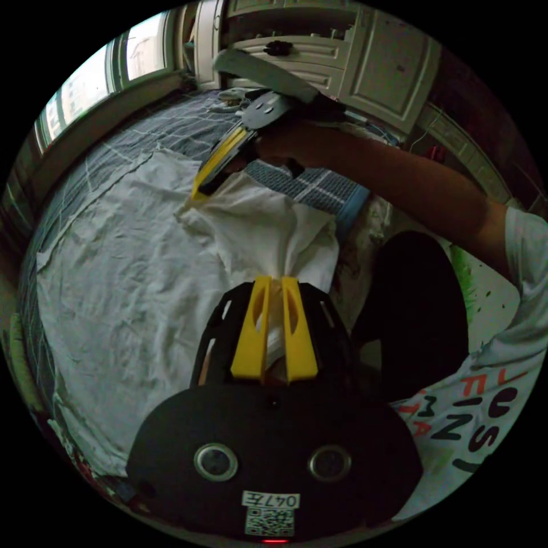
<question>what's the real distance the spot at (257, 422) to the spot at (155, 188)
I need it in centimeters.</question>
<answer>approximately 41.3 cm</answer>
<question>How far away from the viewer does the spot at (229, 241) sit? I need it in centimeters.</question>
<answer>approximately 22.1 cm</answer>
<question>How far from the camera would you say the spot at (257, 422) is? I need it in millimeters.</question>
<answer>approximately 40 mm</answer>
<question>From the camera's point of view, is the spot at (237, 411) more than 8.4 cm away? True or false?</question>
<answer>false</answer>
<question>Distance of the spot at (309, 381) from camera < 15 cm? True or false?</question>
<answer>true</answer>
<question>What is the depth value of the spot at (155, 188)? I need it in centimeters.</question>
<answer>approximately 25.7 cm</answer>
